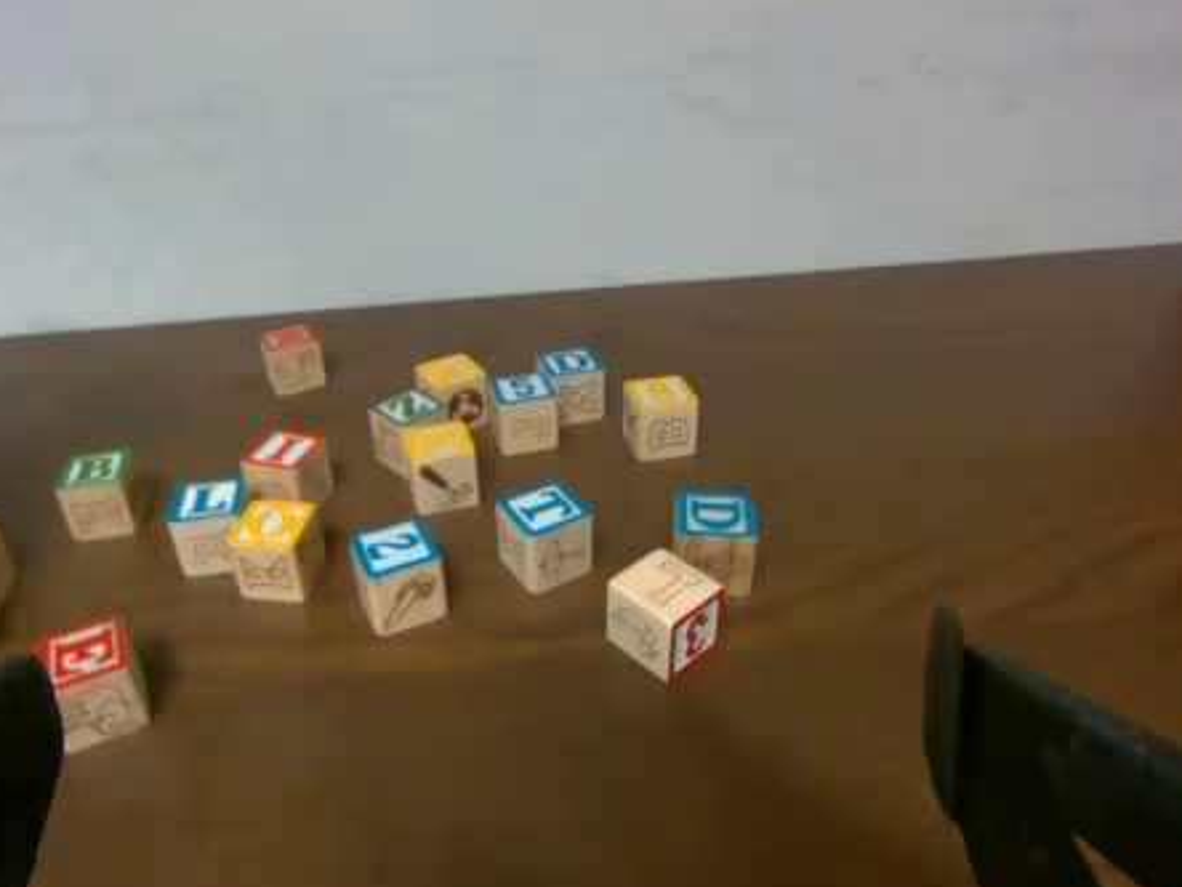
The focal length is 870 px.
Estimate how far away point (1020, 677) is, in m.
0.08
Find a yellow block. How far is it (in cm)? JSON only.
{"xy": [272, 523], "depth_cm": 35.2}
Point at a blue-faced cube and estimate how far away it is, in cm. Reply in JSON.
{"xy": [544, 523], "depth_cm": 34.4}
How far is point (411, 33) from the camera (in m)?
0.53
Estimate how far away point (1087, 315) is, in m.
0.54
